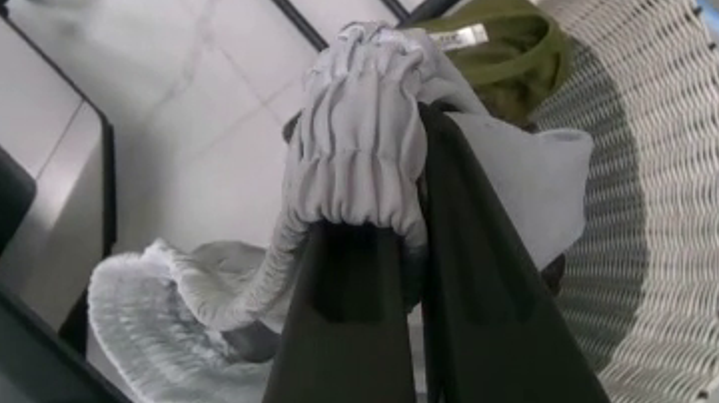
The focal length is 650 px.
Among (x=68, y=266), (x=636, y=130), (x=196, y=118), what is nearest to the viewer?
(x=68, y=266)

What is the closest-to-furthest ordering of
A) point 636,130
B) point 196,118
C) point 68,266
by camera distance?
point 68,266, point 636,130, point 196,118

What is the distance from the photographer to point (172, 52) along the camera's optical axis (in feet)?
2.992

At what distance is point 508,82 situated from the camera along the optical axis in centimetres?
50.7

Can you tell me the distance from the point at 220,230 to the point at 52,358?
0.513 m

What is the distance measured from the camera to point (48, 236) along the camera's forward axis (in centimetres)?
63.3

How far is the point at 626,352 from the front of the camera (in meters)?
0.689

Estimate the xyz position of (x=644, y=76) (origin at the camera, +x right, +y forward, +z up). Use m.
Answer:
(0.324, 0.735, 0.143)

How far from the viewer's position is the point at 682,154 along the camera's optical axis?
2.311 feet

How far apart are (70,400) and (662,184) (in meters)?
0.621

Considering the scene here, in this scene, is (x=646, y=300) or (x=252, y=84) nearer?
(x=646, y=300)

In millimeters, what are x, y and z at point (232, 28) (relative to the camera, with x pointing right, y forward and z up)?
(-189, 942, 258)

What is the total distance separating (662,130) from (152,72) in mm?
665

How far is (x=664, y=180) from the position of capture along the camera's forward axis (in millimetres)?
722

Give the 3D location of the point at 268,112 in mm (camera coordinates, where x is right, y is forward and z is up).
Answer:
(-135, 952, 133)

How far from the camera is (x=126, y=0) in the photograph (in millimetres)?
897

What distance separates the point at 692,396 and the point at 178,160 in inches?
26.42

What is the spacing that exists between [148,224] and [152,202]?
0.100ft

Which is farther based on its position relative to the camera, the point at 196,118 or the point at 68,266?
the point at 196,118

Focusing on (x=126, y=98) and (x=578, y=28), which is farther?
(x=126, y=98)

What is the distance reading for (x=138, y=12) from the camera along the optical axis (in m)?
0.901

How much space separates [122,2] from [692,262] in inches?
31.09

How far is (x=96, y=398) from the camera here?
0.417 meters
